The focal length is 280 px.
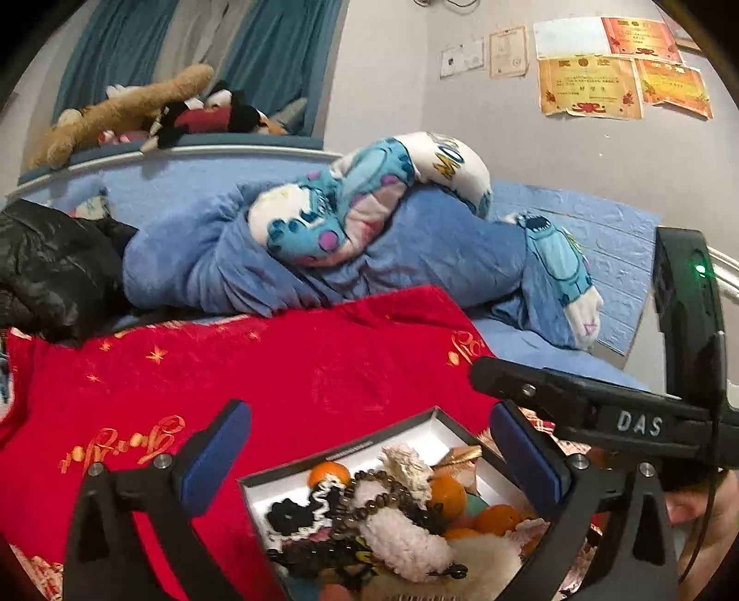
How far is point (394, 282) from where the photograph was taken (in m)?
0.543

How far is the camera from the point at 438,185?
0.549 metres

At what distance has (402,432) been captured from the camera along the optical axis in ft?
0.885

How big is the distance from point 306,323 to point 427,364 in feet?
0.753

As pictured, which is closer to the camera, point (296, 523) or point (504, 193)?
point (296, 523)

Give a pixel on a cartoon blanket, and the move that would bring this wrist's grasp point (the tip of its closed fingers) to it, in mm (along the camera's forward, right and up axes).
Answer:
(333, 203), offset (455, -81, 286)

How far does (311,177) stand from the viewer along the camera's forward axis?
61.8cm

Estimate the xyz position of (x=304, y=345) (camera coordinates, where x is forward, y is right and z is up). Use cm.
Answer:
(43.6, -10.4, -4.3)

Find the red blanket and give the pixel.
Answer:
(277,361)

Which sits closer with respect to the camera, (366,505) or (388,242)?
(366,505)

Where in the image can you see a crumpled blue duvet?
(439, 259)

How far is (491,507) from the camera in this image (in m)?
0.179

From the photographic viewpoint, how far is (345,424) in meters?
0.308

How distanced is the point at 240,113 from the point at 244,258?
753 millimetres

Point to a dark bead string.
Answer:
(369, 503)

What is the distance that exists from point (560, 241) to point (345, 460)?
2.092 ft

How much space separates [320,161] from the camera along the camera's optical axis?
1.004 meters

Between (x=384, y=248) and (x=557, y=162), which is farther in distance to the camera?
(x=557, y=162)

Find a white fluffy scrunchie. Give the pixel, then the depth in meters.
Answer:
[407, 541], 0.122 meters

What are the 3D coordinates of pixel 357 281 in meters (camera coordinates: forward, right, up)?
(0.587, -0.027, 0.075)

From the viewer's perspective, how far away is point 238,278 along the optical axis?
1.602ft

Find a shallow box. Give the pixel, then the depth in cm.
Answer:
[356,450], 24.2 cm

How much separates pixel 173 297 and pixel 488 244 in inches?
25.33
